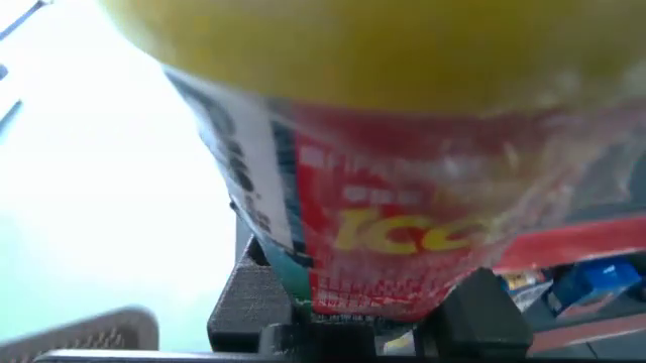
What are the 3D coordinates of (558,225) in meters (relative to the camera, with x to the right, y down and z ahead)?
(0.237, 0.040, 0.332)

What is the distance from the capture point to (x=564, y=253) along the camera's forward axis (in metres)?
0.340

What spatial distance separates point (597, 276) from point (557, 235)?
390 millimetres

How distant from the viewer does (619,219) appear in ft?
1.095

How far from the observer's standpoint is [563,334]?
0.664m

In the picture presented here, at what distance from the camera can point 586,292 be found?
59.0 cm

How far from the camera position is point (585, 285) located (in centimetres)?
58.9

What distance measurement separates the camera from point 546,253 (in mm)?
338

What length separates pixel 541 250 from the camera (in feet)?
1.105

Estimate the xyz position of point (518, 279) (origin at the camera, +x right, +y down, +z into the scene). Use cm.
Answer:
(33.7, 16.4, 57.2)

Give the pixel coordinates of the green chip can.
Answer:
(405,202)

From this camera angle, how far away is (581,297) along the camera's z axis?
598 millimetres
